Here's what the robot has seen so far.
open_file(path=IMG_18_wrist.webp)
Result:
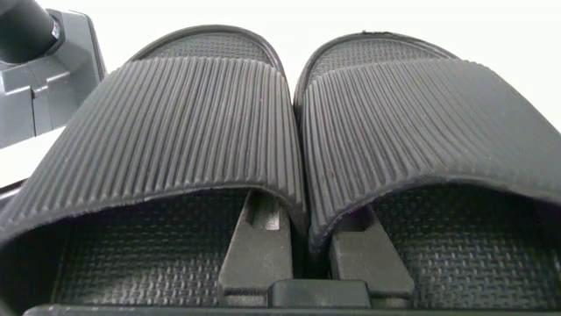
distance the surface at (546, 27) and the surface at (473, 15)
7.2 cm
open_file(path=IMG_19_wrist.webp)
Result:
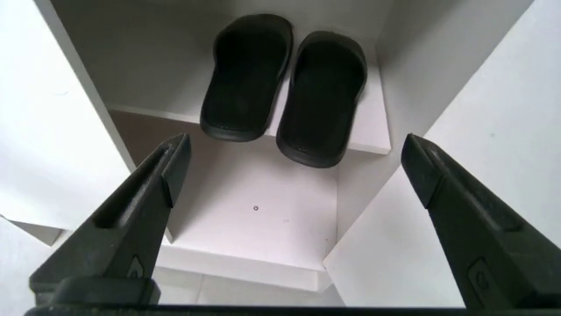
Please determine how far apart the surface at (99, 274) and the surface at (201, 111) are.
23.8 cm
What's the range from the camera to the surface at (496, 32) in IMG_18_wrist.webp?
31.4 cm
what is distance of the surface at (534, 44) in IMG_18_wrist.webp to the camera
30.2 cm
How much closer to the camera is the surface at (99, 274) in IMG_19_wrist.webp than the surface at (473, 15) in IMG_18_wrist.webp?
26.9 cm
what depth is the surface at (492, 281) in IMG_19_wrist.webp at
7.3 cm
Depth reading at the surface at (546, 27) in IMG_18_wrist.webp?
30.9 cm
